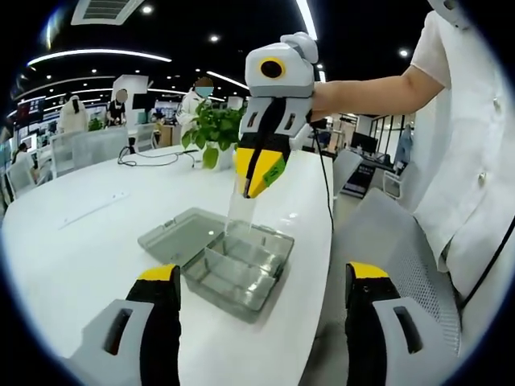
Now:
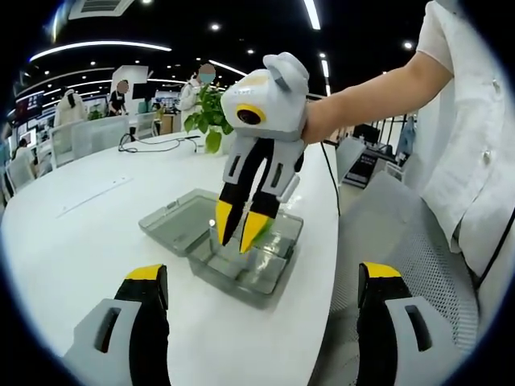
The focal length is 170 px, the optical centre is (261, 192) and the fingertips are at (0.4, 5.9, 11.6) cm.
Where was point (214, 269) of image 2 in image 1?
[207, 287]
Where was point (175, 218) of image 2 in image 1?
[172, 236]
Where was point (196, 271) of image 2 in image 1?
[192, 287]
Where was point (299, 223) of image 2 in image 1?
[290, 242]
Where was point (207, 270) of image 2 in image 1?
[201, 287]
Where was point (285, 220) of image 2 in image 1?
[277, 239]
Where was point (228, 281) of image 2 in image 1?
[220, 297]
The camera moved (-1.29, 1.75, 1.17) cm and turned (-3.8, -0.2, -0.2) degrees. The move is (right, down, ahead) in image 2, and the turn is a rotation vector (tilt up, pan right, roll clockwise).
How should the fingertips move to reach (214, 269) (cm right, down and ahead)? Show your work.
In image 1: (207, 287)
Lens distortion: too large to triangulate
Depth by eye ≈ 17.0 cm
Right of the camera ≈ -5.2 cm
Down from the camera ≈ 8.6 cm
Offset = (right, down, depth) − fingertips = (-5.2, 8.6, 17.0) − (0.4, 5.9, 11.6) = (-5.6, 2.7, 5.4) cm
Between the fingers? no
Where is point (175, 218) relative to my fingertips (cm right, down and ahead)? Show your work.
In image 1: (172, 236)
Lens distortion: too large to triangulate
Depth by eye ≈ 26.5 cm
Right of the camera ≈ -14.8 cm
Down from the camera ≈ 4.5 cm
Offset = (right, down, depth) − fingertips = (-14.8, 4.5, 26.5) − (0.4, 5.9, 11.6) = (-15.2, -1.4, 14.9) cm
Between the fingers? no
